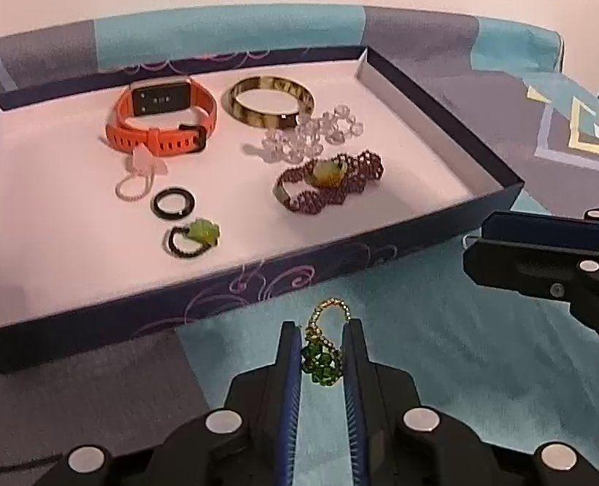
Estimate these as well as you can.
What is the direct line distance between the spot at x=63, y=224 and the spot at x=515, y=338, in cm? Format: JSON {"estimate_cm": 24.0}
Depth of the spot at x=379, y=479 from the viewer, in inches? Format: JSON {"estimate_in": 2.7}
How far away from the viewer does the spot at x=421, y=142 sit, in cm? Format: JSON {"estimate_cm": 31.5}
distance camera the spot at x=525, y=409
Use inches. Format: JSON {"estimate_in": 7.1}
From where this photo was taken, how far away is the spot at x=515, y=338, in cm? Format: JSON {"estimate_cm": 20.6}
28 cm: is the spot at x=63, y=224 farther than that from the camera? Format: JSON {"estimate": false}
